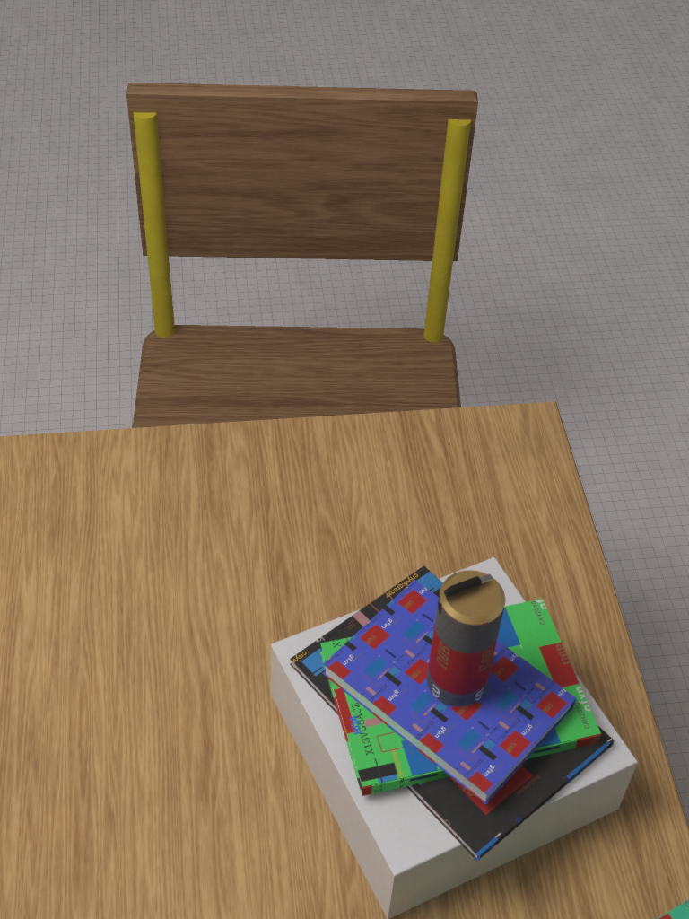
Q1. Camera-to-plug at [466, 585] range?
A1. 104.2 centimeters

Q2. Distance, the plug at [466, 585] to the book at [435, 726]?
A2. 15.0 centimeters

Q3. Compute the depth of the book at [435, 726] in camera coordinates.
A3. 111.9 centimeters

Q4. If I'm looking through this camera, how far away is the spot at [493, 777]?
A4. 108.9 centimeters

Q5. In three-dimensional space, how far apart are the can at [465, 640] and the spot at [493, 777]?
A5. 12.8 centimeters

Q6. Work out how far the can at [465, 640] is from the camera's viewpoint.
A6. 105.1 centimeters

